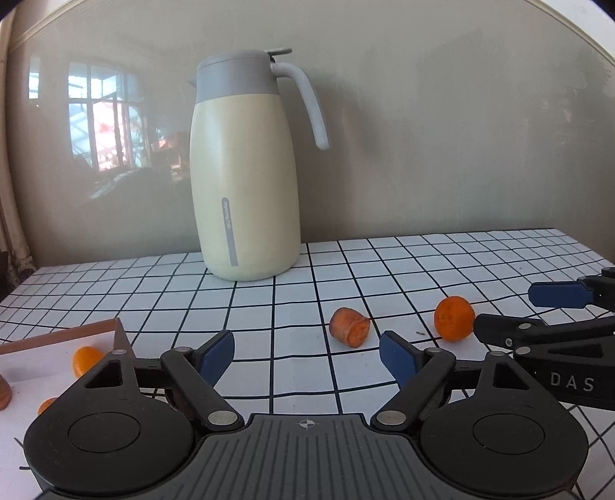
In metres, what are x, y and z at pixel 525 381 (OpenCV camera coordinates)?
(0.066, 0.035, 0.064)

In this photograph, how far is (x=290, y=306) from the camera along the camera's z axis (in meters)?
0.30

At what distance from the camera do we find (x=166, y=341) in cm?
24.9

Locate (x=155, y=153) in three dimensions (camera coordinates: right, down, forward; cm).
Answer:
(-25.1, -18.7, 40.0)

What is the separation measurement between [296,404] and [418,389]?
0.14m

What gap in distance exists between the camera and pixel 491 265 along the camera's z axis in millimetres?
350

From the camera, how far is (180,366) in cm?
8.3

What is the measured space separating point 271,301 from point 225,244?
3.34 inches

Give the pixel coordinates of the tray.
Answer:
(58, 335)

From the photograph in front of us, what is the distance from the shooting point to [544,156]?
0.43 m

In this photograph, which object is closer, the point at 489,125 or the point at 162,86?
the point at 162,86

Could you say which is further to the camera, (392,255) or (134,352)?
(392,255)

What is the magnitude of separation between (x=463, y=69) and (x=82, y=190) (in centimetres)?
73.4

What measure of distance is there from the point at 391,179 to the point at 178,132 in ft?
1.17

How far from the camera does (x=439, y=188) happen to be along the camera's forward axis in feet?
1.51

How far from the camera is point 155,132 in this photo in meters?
0.39

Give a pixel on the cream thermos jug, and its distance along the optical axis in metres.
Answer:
(246, 169), 0.292 metres

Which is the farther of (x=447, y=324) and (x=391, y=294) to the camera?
(x=391, y=294)

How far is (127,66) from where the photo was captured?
0.33m
